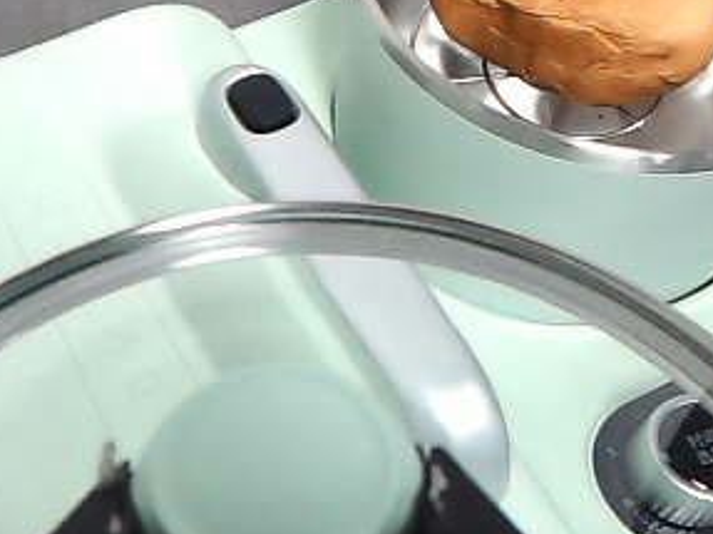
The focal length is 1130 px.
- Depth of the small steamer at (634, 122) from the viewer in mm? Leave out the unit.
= 371
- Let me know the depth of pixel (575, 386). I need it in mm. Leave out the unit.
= 350
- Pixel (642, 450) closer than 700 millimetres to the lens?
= yes
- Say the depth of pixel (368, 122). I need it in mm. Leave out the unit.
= 341
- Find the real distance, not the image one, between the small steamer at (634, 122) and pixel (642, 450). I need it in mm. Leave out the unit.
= 109
